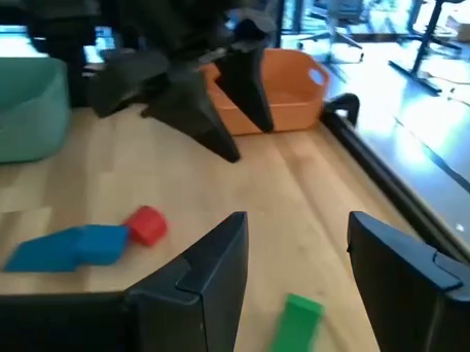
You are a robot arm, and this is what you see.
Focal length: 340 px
Query: A hand reaching in from which edge of the photo is more likely to knock the small blue block at <103, 242>, left or right?
Result: Left.
Query: Pushing it toward the image centre, which direction does the small blue block at <103, 242> go: right or left?
Result: Right.
